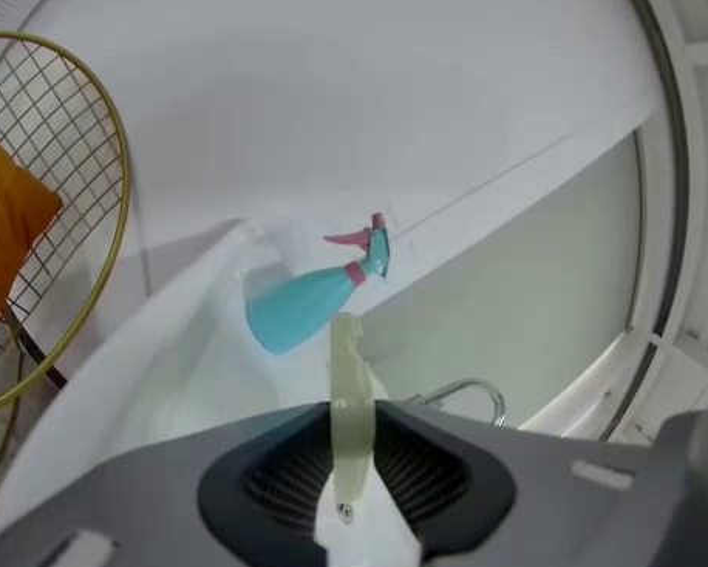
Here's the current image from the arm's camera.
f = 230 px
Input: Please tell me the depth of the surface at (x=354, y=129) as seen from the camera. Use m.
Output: Approximately 0.315 m.
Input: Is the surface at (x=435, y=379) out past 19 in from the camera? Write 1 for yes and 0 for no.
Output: 1
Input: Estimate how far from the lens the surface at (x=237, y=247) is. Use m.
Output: Approximately 0.276 m.
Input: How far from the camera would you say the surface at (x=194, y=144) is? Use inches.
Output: Approximately 10.6 in.
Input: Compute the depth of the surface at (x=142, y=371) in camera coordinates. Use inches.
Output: Approximately 3.4 in.
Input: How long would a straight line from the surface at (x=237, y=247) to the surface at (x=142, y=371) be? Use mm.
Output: Approximately 214 mm.
